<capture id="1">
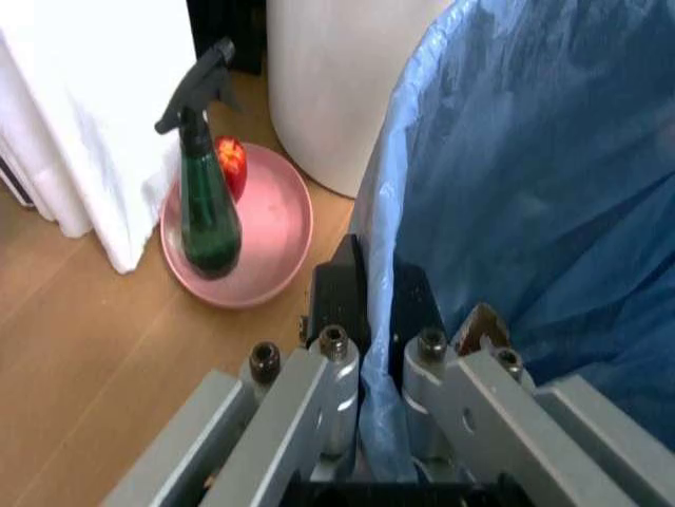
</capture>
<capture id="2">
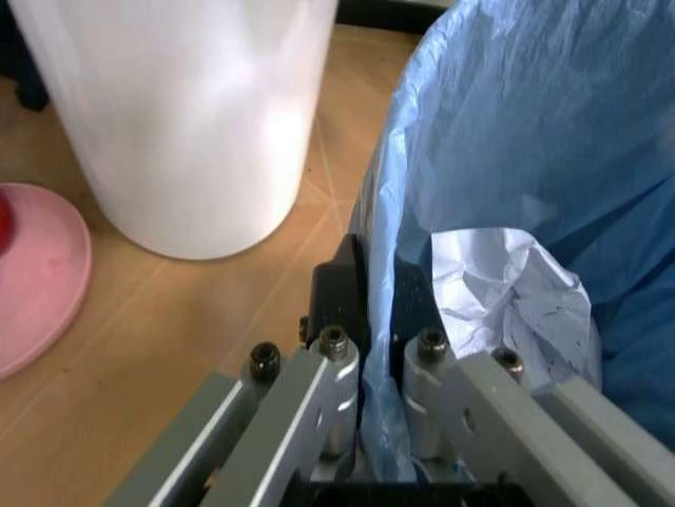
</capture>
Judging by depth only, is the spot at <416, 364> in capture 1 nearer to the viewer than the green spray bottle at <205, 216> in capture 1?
yes
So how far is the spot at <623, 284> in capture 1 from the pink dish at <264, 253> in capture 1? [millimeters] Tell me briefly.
Roughly 389 mm in a straight line.
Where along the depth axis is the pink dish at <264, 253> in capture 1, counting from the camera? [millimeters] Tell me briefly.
Its depth is about 478 mm.
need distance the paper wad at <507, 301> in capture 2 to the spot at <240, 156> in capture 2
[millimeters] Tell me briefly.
289 mm or so.
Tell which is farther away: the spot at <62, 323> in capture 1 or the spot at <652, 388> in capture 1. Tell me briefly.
The spot at <62, 323> in capture 1 is further.
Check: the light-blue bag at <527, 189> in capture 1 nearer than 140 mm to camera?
no
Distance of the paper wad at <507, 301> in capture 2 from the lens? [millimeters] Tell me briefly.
Estimated at 220 mm.
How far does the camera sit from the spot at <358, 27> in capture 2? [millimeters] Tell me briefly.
Maybe 867 mm.
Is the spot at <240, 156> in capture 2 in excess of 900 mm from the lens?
no
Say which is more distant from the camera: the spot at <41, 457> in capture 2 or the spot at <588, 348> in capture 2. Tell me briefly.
The spot at <41, 457> in capture 2.
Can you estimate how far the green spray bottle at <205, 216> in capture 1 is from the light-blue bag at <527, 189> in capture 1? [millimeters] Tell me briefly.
~324 mm
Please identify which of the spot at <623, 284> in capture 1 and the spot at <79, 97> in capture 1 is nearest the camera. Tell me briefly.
The spot at <623, 284> in capture 1 is nearer the lens.
